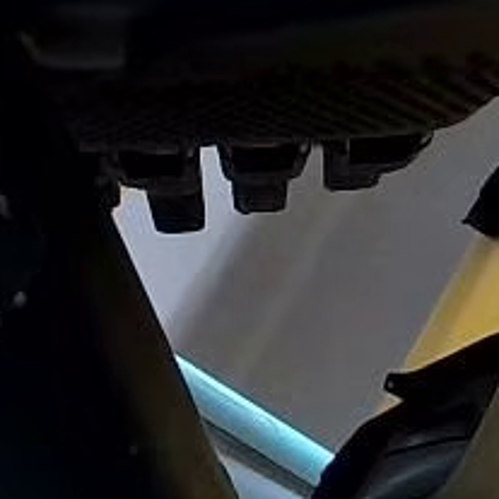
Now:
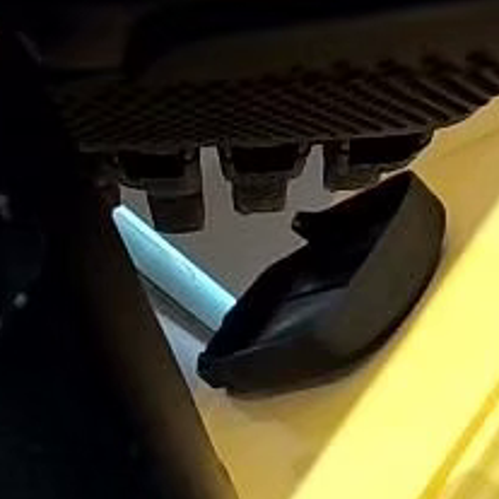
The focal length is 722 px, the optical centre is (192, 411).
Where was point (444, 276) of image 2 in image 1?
out of view
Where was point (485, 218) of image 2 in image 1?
out of view
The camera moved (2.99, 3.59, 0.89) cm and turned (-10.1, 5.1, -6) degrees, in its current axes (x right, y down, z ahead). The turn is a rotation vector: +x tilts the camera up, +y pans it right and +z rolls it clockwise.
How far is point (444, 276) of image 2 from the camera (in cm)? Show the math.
Match in image 1: out of view, so can't triangulate
Estimated depth ≈ 43.6 cm
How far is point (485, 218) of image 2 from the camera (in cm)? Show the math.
Match in image 1: out of view, so can't triangulate
Estimated depth ≈ 44.6 cm
